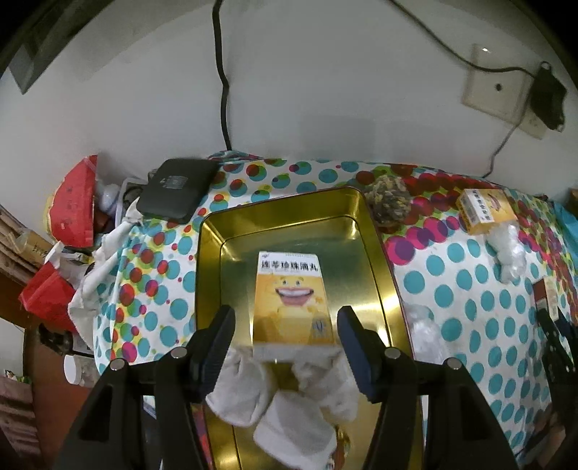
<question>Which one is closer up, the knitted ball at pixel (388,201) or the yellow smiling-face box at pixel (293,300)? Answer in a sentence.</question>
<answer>Of the knitted ball at pixel (388,201) and the yellow smiling-face box at pixel (293,300), the shallower in depth is the yellow smiling-face box.</answer>
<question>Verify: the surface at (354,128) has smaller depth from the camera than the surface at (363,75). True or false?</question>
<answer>False</answer>
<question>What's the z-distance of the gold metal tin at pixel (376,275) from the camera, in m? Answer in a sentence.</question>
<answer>The estimated depth of the gold metal tin at pixel (376,275) from the camera is 0.194 m.</answer>
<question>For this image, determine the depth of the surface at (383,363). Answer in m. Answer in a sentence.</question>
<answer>From where the picture was taken, the surface at (383,363) is about 0.068 m away.</answer>
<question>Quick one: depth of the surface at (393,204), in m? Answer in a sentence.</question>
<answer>Relative to the camera, the surface at (393,204) sits at a depth of 0.192 m.</answer>
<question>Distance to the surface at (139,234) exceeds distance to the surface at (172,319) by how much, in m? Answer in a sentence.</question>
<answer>From the camera, the surface at (139,234) is more distant than the surface at (172,319) by 0.055 m.</answer>
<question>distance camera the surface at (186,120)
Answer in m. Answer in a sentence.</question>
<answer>The camera depth at the surface at (186,120) is 0.256 m.</answer>
